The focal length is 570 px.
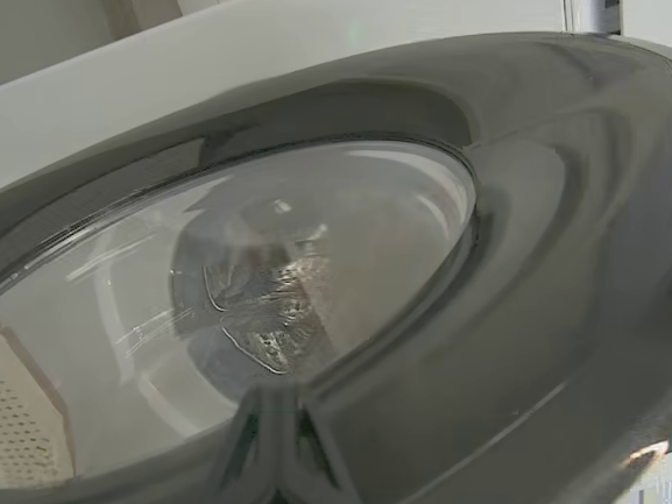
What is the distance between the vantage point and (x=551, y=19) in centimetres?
37.6

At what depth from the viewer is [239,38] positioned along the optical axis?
0.425 m

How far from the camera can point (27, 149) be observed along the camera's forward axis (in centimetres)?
47.8

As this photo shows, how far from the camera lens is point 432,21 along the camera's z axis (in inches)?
15.62

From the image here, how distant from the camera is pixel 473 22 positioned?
38.8 cm

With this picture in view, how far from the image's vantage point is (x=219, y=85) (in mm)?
437

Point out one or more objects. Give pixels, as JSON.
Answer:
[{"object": "washing machine door", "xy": [108, 334]}]
